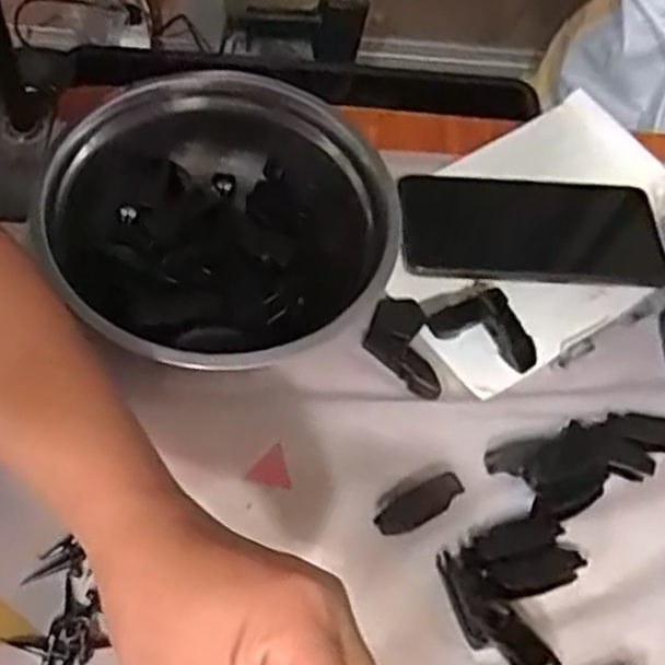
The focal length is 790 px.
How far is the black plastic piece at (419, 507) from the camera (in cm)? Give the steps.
Edges: (377, 528), (460, 480)
True span ≈ 5.2 cm
Span in pixels = √((460 − 377)² + (528 − 480)²) = 96 px
Depth = focal length × true span ÷ span in pixels = 790 × 5.2 ÷ 96 = 42.8 cm
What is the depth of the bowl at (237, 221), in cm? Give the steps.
Edges: (29, 221), (402, 221)
True span ≈ 22.6 cm
Span in pixels = 402 − 29 = 373 px
Depth = focal length × true span ÷ span in pixels = 790 × 22.6 ÷ 373 = 47.9 cm
